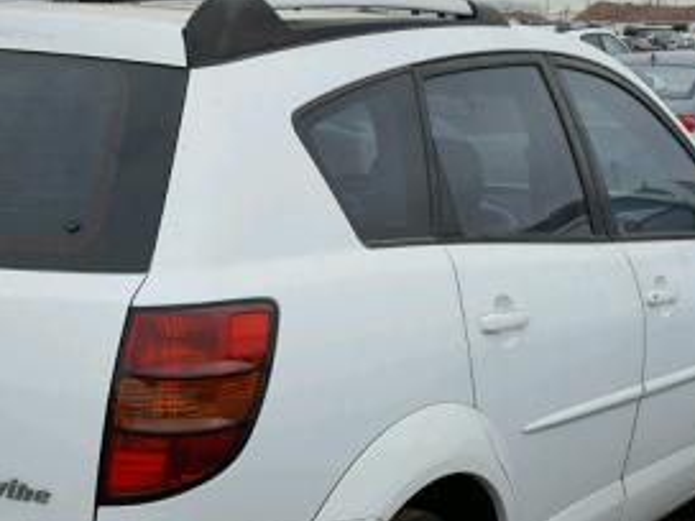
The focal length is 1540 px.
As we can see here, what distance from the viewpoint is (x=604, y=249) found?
384cm

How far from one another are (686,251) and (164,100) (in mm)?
1987

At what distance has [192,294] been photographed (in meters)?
2.57

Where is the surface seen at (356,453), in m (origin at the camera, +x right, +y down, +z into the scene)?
(0.02, 0.35, 2.81)

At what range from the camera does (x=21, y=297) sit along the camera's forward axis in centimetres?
256

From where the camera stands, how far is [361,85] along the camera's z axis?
318 cm

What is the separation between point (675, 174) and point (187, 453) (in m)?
2.40

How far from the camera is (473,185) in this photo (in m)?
3.45

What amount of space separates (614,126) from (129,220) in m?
1.98

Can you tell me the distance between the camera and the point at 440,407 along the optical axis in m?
3.05

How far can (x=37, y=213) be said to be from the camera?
2.70 meters

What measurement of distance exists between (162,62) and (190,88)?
8cm

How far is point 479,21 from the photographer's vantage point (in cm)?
392

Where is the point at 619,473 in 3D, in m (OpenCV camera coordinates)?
(0.70, 0.55, 3.94)

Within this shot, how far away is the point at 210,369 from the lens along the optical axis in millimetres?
2549

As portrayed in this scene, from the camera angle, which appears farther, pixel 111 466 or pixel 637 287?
pixel 637 287

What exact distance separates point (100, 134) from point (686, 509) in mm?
3316

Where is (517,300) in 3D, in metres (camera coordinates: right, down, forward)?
(0.37, 0.09, 3.36)

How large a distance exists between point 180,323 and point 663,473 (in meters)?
2.08
